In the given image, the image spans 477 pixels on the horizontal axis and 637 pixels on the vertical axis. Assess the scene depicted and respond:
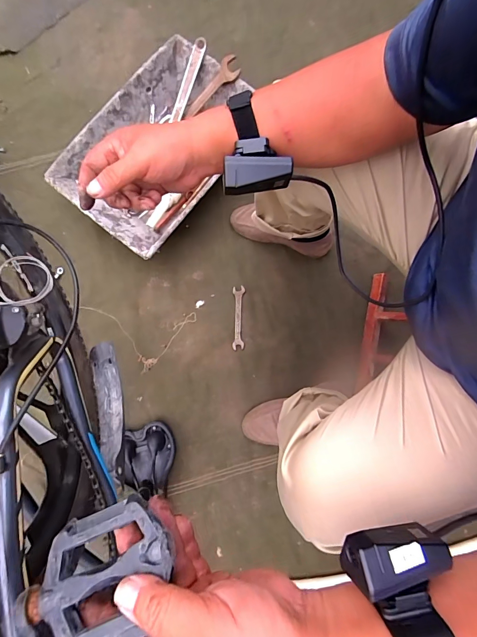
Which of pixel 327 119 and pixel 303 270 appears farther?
pixel 303 270

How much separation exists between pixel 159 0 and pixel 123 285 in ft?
2.689

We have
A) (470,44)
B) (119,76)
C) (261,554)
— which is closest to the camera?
(470,44)

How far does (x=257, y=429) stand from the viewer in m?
0.760

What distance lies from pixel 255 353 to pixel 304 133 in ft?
1.775

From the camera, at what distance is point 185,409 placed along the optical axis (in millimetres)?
798

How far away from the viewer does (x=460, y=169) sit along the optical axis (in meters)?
0.386

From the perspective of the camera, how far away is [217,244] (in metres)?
0.847

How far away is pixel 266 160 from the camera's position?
33.0 cm

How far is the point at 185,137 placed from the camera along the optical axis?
1.100 ft

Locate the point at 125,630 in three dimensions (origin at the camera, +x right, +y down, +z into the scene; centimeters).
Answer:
(-7.0, 19.3, 20.7)

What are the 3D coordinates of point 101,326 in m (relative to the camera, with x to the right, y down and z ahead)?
(-0.335, 0.019, 0.820)

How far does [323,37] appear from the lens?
36.49 inches

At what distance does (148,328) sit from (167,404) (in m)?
0.190

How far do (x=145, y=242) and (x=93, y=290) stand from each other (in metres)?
0.206

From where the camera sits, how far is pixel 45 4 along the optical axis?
100.1 cm

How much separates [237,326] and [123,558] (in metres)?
0.616

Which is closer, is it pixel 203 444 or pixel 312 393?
pixel 312 393

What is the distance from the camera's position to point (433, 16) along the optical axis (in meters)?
0.242

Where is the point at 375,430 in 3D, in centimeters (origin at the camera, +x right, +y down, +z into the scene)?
(14.9, 12.2, 36.6)

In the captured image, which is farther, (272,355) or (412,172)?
(272,355)

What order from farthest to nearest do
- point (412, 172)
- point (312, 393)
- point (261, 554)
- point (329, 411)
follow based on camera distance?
point (261, 554) > point (312, 393) > point (329, 411) > point (412, 172)

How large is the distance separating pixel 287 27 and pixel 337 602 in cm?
121.4
